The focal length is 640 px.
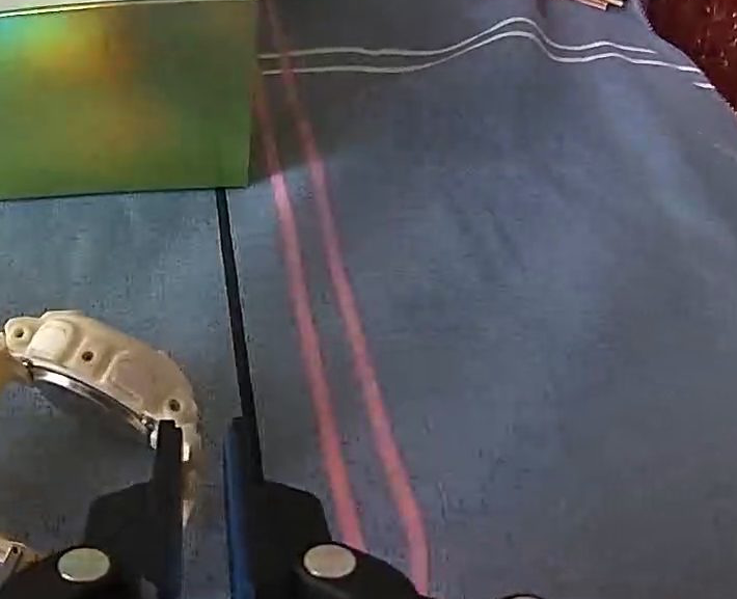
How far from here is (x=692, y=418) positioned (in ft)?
0.641

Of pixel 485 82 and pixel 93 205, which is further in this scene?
pixel 485 82

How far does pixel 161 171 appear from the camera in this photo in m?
0.202

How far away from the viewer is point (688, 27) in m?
0.678

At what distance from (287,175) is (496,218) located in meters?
0.078

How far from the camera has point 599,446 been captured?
181 mm

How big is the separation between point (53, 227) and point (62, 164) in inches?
0.85

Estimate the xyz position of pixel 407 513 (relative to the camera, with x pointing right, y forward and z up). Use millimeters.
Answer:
(12, 156, -54)

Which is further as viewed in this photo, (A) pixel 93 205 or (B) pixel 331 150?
(B) pixel 331 150

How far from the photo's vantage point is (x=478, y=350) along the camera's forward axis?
194 mm

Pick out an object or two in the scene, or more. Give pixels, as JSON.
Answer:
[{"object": "thin black cable", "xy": [237, 310]}, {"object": "white watch", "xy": [64, 392]}]

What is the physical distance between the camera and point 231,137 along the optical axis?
198mm

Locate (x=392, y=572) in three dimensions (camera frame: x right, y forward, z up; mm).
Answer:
(5, 78, -35)

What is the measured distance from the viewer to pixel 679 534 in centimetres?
16.7

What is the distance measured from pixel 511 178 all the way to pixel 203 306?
0.440 ft

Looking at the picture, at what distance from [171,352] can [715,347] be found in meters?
0.194

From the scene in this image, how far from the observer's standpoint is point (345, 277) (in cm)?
20.0

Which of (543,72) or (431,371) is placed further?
(543,72)
